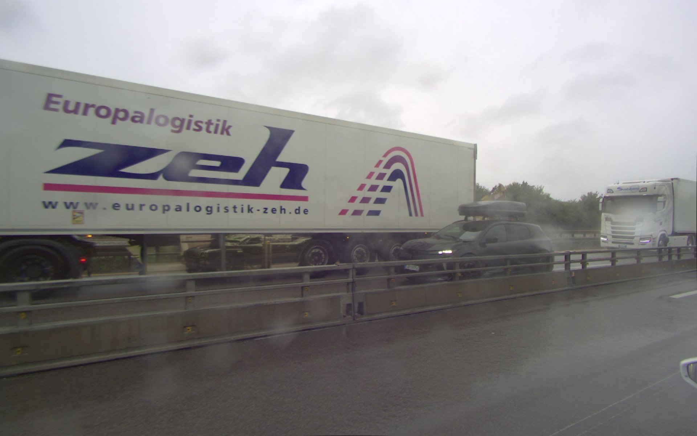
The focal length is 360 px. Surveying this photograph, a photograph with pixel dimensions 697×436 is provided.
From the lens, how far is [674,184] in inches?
791

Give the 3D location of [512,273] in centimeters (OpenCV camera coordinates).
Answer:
(338, 105, 747)

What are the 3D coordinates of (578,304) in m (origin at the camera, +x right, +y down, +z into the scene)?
(5.59, 1.99, 8.79)

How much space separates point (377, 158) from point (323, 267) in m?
5.55

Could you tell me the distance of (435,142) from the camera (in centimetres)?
1119

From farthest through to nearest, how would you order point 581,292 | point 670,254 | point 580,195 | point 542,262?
point 580,195
point 670,254
point 581,292
point 542,262

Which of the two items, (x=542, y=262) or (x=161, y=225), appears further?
(x=542, y=262)

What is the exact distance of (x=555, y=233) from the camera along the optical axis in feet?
30.1

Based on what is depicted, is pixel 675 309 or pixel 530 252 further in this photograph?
pixel 675 309

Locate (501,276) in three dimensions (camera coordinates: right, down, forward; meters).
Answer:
(3.03, 1.08, 7.20)

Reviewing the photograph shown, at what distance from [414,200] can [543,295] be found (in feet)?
14.1

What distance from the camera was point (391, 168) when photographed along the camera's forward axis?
10.3 m

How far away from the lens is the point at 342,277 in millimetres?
5315

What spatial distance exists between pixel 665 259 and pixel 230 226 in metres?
13.0

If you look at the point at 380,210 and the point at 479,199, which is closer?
the point at 380,210

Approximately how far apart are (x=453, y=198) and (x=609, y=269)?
4.54 m

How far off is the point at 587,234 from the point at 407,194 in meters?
4.61

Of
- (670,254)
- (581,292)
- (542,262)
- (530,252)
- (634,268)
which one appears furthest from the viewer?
(670,254)

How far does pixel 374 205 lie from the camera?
10044 millimetres

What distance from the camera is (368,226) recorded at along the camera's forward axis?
391 inches

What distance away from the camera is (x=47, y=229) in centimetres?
638

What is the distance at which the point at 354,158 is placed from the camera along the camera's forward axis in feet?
31.6

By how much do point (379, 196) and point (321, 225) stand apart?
1.95 meters
